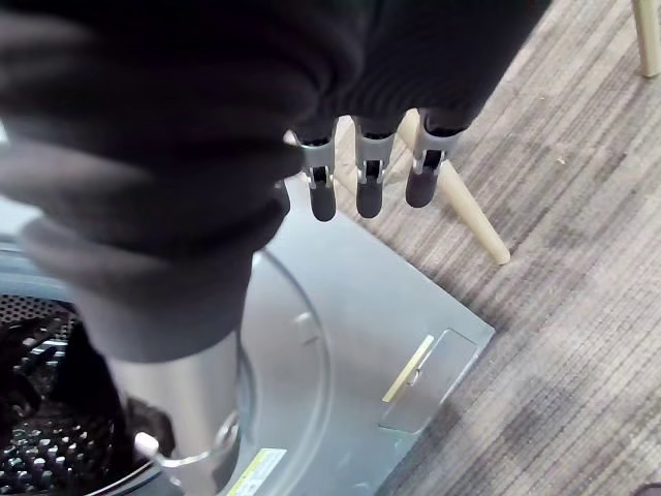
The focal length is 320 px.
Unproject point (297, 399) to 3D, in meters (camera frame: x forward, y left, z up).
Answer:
(0.285, 0.015, -0.118)

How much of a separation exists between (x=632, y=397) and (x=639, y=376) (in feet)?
0.072

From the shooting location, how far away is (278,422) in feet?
0.942

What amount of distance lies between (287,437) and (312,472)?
6.5 centimetres

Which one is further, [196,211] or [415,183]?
[415,183]

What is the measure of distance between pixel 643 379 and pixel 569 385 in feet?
0.209

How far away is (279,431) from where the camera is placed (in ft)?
0.961

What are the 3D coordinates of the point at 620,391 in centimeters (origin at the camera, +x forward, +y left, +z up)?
(32.9, -30.9, -12.9)

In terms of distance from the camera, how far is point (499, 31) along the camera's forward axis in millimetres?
64

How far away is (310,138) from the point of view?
132 mm

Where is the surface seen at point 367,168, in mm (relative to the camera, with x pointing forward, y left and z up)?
(159, -25, 46)

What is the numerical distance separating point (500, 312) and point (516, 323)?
25 mm

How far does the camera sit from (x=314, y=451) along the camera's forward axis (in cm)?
32.1

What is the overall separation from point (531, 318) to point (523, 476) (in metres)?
0.177

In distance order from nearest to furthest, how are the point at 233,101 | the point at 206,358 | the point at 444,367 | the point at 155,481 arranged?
1. the point at 233,101
2. the point at 206,358
3. the point at 155,481
4. the point at 444,367

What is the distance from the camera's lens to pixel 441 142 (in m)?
0.126

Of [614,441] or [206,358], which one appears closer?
[206,358]

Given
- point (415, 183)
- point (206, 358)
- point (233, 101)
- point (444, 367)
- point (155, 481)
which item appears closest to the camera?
point (233, 101)

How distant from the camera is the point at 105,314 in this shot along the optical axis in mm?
59

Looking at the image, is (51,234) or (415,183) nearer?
(51,234)

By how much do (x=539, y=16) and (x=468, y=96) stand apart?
20 mm

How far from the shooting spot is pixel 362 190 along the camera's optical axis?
174 millimetres

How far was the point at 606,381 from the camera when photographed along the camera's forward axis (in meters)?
0.339
